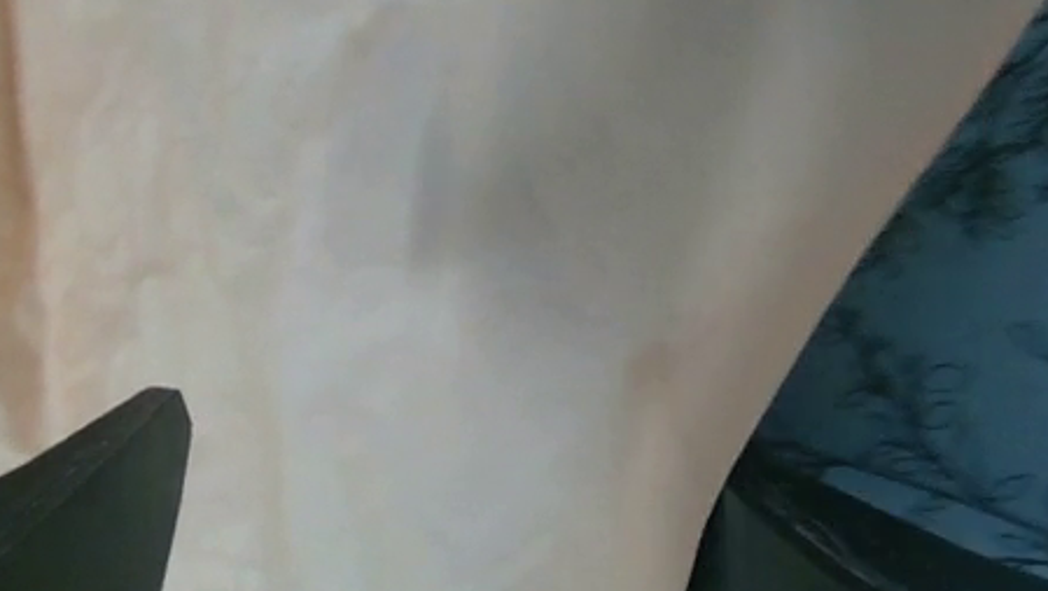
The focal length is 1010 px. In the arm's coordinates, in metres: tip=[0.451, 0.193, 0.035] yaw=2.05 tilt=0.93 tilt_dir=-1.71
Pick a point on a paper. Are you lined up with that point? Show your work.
Paper: at (344, 66)
Going straight down, the gripper lands at: (501, 358)
Offset right in the picture ~ -0.033 m
Offset up in the picture ~ 0.043 m
Picture right, in the arm's axes = (cos(yaw), sin(yaw)) = (cos(2.05), sin(2.05)) = (-0.461, 0.887)
Picture up, in the arm's axes = (-sin(yaw), cos(yaw)) = (-0.887, -0.461)
Move = offset right * picture right + offset up * picture up = -0.033 * (-0.461, 0.887) + 0.043 * (-0.887, -0.461) = (-0.023, -0.049) m
Goal = tip + move = (0.451, 0.193) + (-0.023, -0.049) = (0.428, 0.144) m
Length of the move = sqrt((-0.023)**2 + (-0.049)**2) = 0.054 m
Lined up (within 0.02 m)? 0.054 >= 0.02, so no
